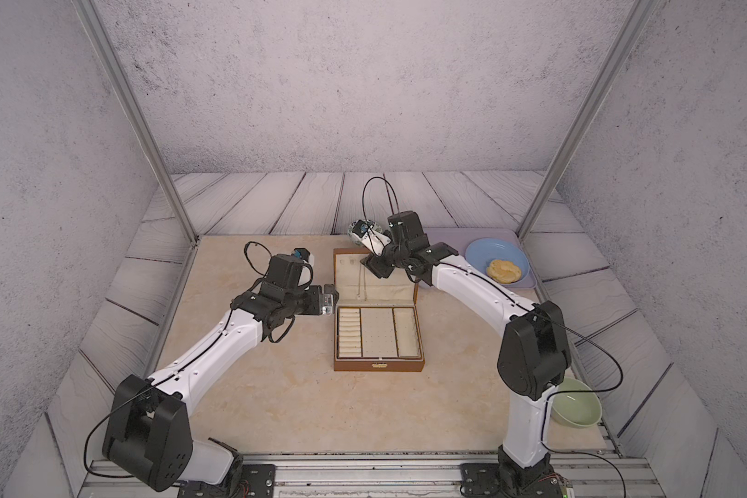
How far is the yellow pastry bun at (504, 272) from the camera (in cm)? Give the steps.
Edge pixels: (487, 266), (520, 277)
Physical size ≈ 10.3 cm
Size in pixels = √((520 - 487)² + (277 - 266)²) = 35 px
Focal length ≈ 350 px
Depth = focal length · physical size / size in pixels = 350 · 10.3 / 35 = 103.0 cm
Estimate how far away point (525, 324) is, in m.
0.506
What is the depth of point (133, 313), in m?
0.921
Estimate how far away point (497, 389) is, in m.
0.888
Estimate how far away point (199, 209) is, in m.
1.181
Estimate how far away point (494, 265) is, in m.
1.091
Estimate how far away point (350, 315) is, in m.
0.958
